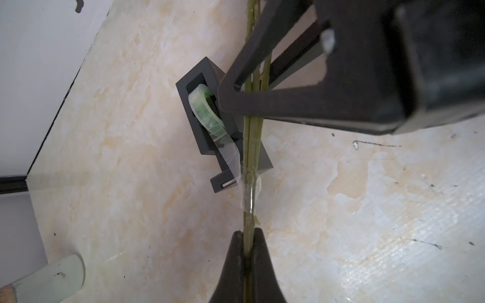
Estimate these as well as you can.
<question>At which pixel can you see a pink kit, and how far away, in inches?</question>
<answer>no pink kit visible</answer>
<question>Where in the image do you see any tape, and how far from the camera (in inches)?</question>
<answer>(207,111), 5.5 inches</answer>
